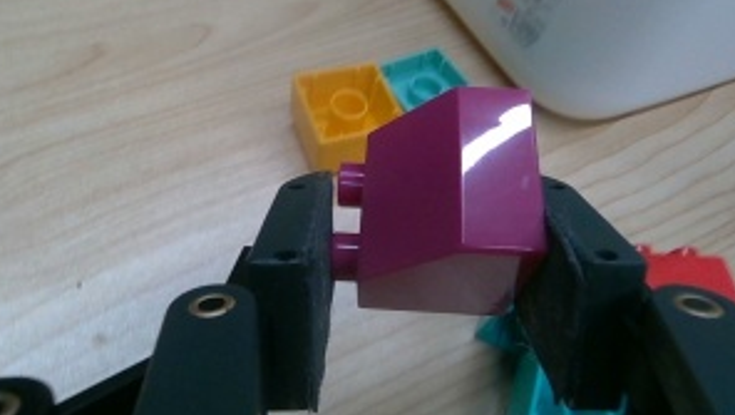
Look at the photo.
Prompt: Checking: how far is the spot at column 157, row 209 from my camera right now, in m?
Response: The spot at column 157, row 209 lies at roughly 0.175 m from the camera.

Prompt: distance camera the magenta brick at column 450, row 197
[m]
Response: The magenta brick at column 450, row 197 lies at roughly 0.087 m from the camera.

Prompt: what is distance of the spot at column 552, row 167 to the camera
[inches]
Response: Seen from the camera, the spot at column 552, row 167 lies at a depth of 8.3 in.

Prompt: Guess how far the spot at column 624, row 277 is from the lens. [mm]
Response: The range from the camera to the spot at column 624, row 277 is 72 mm.

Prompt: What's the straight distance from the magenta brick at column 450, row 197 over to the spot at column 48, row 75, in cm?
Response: The 3D distance between the magenta brick at column 450, row 197 and the spot at column 48, row 75 comes to 17.7 cm.

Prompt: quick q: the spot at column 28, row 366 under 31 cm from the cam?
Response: yes

